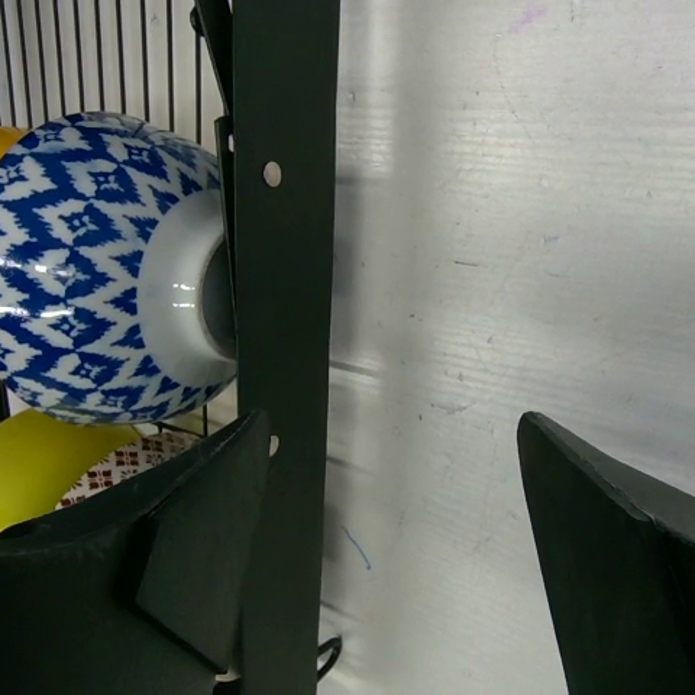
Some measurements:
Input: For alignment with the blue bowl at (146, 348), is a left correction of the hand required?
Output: yes
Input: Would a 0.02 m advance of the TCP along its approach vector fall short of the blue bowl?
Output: no
